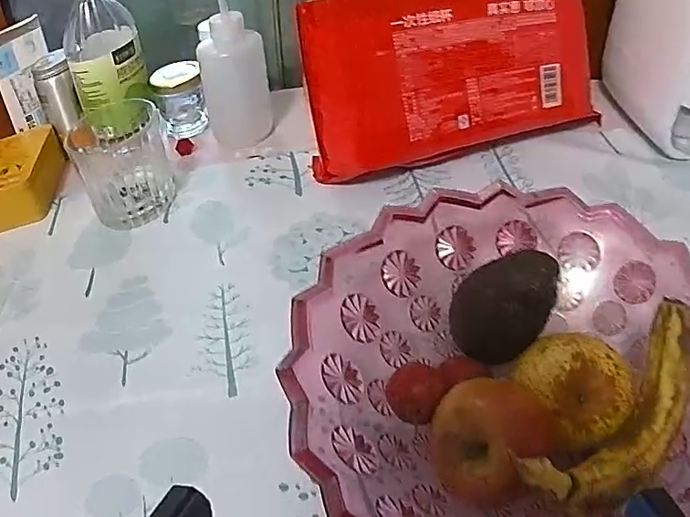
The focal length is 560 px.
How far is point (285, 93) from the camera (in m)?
0.56
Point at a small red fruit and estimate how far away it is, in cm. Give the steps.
Location: (416, 388)
Edges: (399, 418), (428, 364)
Size in the image = sqrt((428 - 399)^2 + (418 - 364)^2) = 61 px
Real size ≈ 3.3 cm
Distance from the camera = focal length * real size / size in the image = 560 * 3.3 / 61 = 30.3 cm
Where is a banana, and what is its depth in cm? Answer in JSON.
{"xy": [620, 467], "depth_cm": 26.7}
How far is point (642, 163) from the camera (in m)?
0.51
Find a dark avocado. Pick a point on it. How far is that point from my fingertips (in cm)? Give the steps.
Where the fingertips would meet: pixel (409, 489), depth ≈ 13.1 cm
Dark avocado: pixel (503, 306), depth ≈ 30.4 cm
Forward = object depth - fingertip depth = 30.4 - 13.1 = 17.3 cm
Right of the fingertips ≈ 5.1 cm
Down from the fingertips ≈ -5.5 cm
Total distance = sqrt(forward^2 + right^2 + down^2) = sqrt(17.3^2 + 5.1^2 + (-5.5)^2) = 18.9 cm
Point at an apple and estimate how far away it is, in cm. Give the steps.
Location: (487, 422)
Edges: (447, 491), (525, 388)
Size in the image = sqrt((525 - 447)^2 + (491 - 388)^2) = 129 px
Real size ≈ 6.4 cm
Distance from the camera = focal length * real size / size in the image = 560 * 6.4 / 129 = 27.8 cm
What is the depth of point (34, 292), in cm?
38.4
